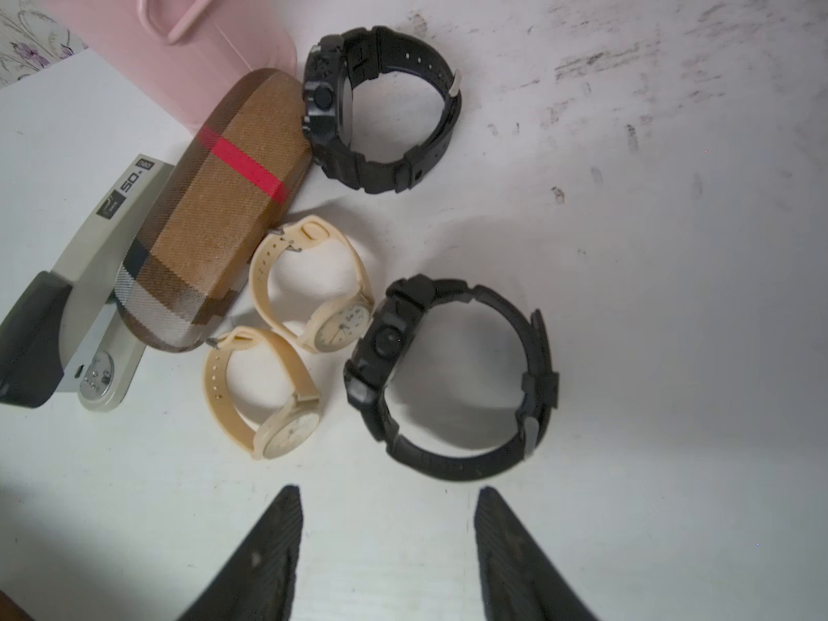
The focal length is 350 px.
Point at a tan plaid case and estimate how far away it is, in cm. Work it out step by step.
Pixel: (239, 173)
Edges: (143, 341), (294, 78)
Span in the image = √((294 - 143)² + (341 - 78)²) = 303 px
Real span ≈ 15.5 cm
Distance from the camera = focal length × real span / span in the image = 350 × 15.5 / 303 = 17.9 cm
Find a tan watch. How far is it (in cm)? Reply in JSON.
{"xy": [291, 425], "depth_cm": 15.5}
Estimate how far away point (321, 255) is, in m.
0.197
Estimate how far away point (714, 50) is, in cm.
15.6
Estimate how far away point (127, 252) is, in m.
0.199
